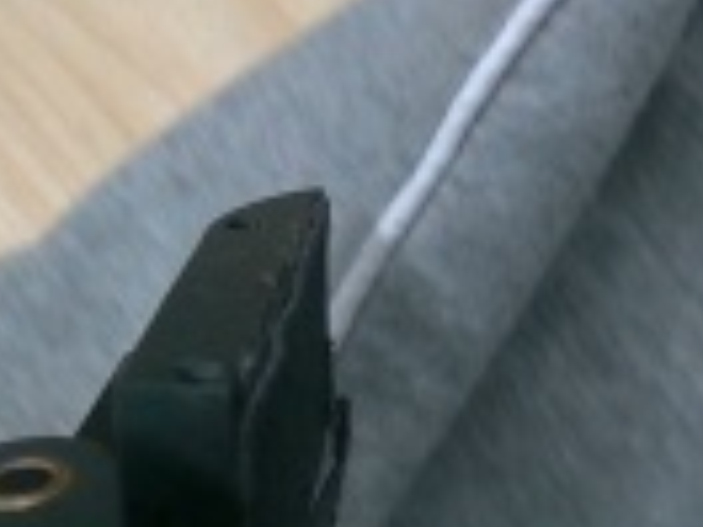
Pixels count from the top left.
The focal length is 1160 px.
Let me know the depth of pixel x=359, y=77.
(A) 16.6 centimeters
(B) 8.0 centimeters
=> A
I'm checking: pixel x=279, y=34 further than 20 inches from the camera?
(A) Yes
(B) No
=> B
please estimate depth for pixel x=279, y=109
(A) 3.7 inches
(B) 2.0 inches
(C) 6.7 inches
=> C
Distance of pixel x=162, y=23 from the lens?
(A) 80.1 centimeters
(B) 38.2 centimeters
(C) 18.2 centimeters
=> C
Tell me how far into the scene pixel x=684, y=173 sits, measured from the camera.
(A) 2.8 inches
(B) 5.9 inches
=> B
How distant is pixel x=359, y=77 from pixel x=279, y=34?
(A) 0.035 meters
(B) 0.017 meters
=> B
